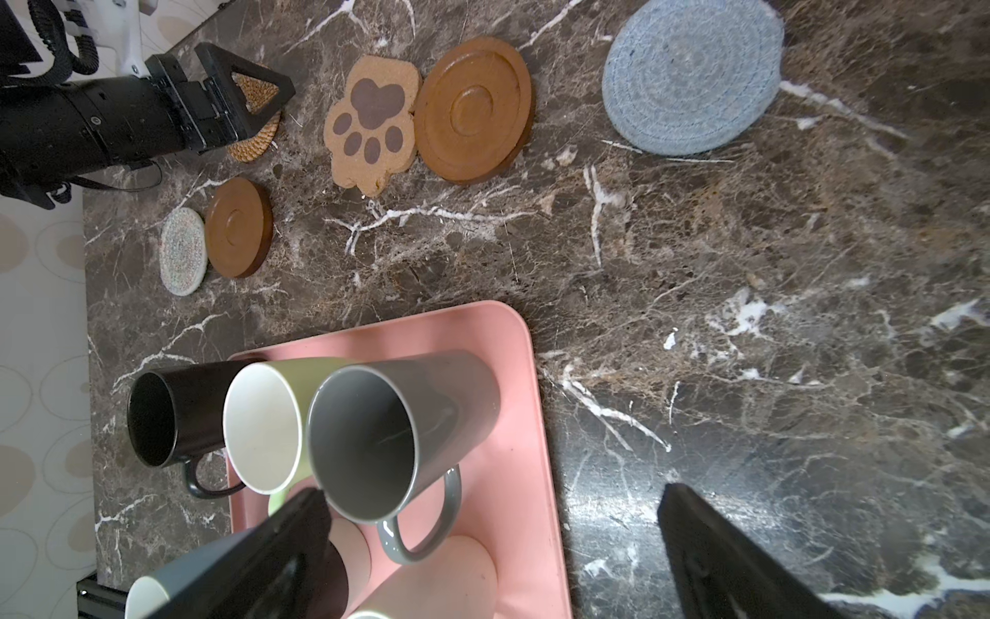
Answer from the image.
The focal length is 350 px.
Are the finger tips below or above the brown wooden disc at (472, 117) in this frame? The finger tips appear below the brown wooden disc at (472, 117) in the frame.
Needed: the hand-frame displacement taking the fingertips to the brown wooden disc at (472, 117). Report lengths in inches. 0.6 inches to the left, 3.6 inches up and 10.5 inches forward.
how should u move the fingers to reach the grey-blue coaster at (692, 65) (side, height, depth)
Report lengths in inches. That's 5.3 inches to the right, 4.7 inches up and 8.2 inches forward.
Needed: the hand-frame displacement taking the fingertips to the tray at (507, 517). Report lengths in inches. The move is 0.5 inches to the right, 6.9 inches down and 4.5 inches forward.
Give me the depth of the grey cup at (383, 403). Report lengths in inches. Somewhere near 9.6 inches.
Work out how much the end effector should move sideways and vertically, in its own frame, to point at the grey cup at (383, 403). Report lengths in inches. The sideways and vertical offset from the gripper's axis to the grey cup at (383, 403) is 3.0 inches to the left and 3.0 inches down.
